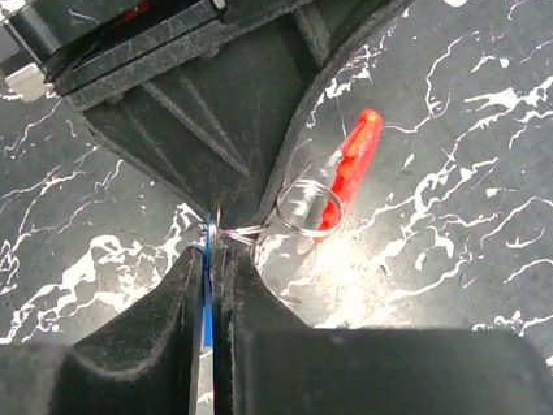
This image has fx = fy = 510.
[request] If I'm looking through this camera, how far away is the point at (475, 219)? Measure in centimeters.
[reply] Around 35.8 cm.
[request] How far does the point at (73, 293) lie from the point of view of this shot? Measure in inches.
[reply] Around 13.6 in.
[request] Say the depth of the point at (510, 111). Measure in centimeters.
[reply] Around 36.2 cm.
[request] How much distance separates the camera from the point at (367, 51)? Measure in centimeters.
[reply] Around 36.1 cm.
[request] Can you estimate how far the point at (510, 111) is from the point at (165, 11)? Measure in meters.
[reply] Around 0.316 m.
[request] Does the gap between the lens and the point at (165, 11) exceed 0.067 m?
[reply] Yes.
